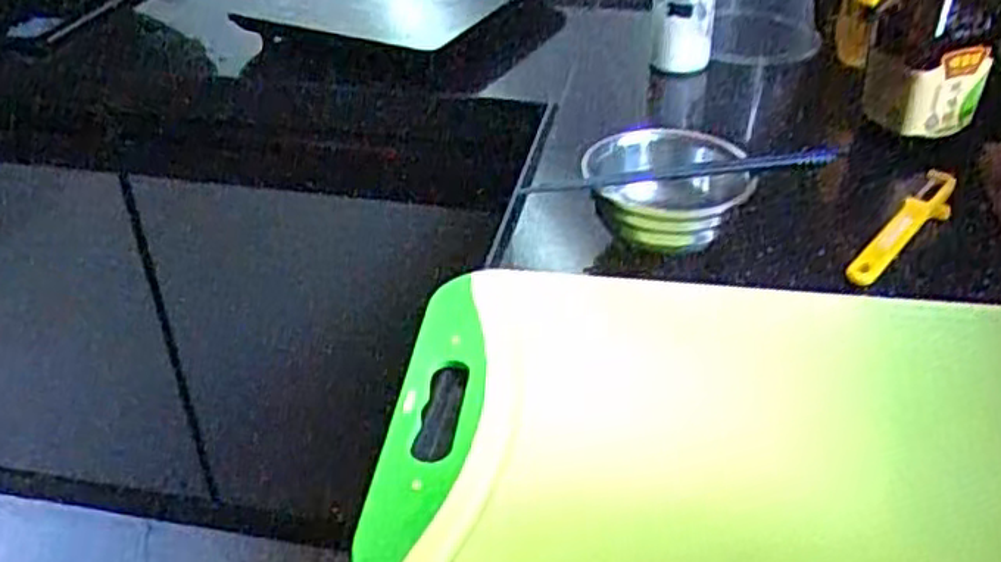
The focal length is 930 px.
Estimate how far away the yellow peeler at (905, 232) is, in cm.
72.3
